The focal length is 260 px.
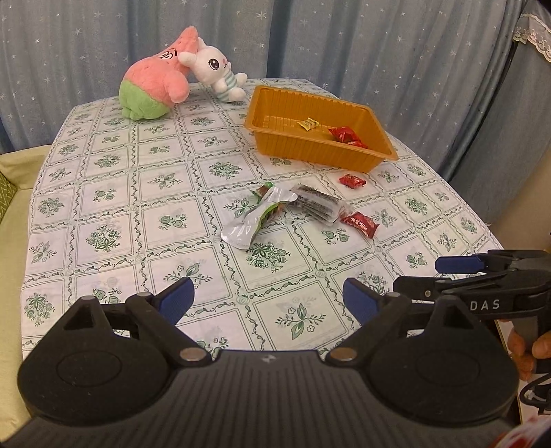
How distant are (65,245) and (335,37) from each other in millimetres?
1031

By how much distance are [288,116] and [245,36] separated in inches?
14.93

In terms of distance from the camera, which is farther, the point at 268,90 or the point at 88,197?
the point at 268,90

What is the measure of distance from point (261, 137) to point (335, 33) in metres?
0.710

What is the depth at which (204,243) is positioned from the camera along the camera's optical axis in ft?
1.034

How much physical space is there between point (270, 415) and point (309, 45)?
39.39 inches

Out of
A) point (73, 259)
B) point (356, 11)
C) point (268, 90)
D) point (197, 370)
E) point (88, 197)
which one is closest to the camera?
point (197, 370)

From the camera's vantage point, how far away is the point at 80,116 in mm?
507

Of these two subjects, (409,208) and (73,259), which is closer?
(73,259)

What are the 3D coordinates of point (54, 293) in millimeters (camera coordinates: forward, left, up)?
(223, 264, -92)

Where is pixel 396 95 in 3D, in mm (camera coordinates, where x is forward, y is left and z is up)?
(904, -539, 521)

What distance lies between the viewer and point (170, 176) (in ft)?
1.273

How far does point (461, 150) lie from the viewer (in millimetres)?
1090

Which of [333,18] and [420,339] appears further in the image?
[333,18]

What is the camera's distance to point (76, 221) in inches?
11.78

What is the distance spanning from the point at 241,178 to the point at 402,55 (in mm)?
898

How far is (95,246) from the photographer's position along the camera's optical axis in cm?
28.0

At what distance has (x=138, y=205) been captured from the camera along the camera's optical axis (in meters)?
0.338

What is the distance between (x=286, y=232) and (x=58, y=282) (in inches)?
12.37

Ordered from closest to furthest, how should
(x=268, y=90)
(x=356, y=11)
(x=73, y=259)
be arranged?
(x=73, y=259) → (x=268, y=90) → (x=356, y=11)

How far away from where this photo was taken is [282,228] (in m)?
0.349

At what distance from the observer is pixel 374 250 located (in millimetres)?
342

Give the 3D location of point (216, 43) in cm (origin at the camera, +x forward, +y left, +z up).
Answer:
(72.4, 18.2, 60.2)
